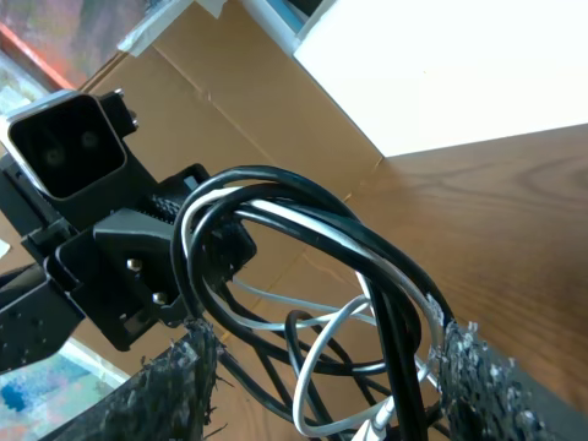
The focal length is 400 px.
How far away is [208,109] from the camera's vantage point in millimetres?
923

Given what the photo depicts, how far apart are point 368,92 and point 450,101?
22.3 centimetres

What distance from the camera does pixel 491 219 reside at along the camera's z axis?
519 millimetres

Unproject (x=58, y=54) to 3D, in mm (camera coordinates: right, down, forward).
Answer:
(-490, -346, 850)

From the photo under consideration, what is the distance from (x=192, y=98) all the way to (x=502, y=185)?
0.679 metres

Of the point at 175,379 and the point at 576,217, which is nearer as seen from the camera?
the point at 175,379

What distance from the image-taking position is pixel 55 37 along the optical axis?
2.781 ft

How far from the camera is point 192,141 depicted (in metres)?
0.917

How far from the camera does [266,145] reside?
0.960 metres

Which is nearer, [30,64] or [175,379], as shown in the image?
[175,379]

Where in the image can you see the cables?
[295, 227]

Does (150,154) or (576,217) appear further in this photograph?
(150,154)

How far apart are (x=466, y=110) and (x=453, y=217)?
21.2 cm

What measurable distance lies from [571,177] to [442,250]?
0.604 ft

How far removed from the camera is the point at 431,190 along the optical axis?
710 millimetres

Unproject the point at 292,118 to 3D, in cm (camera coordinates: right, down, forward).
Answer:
(-0.3, -25.0, 97.3)

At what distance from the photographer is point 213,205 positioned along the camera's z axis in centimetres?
13.0

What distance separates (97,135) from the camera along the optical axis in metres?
0.202
